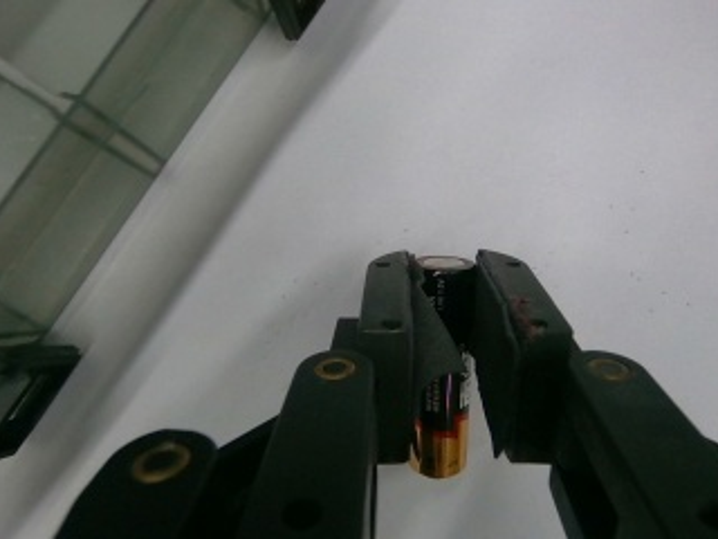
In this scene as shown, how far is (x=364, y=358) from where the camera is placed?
0.072 meters

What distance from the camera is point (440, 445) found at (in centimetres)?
9.7

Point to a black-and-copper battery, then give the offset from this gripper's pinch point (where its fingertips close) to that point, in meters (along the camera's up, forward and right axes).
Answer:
(438, 432), offset (-0.025, -0.016, -0.002)

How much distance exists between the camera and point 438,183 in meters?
0.128

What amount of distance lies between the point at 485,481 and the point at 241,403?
6.6 cm

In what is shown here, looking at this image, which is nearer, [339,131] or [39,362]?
[39,362]

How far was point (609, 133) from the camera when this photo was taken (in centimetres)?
13.0

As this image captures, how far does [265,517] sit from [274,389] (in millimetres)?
77

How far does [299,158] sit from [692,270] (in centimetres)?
11.2

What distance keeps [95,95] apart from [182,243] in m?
0.046

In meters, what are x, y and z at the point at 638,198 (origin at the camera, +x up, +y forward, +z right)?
(0.020, 0.129, 0.078)

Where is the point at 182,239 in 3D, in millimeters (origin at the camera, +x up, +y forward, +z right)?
(8, 126, -44)

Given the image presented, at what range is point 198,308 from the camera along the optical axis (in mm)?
125

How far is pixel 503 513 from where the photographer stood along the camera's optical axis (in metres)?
0.124

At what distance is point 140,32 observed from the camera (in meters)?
0.087

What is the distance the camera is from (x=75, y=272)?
0.385ft

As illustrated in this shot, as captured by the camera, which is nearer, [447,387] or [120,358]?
[447,387]

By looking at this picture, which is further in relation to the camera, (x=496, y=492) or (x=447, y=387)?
(x=496, y=492)
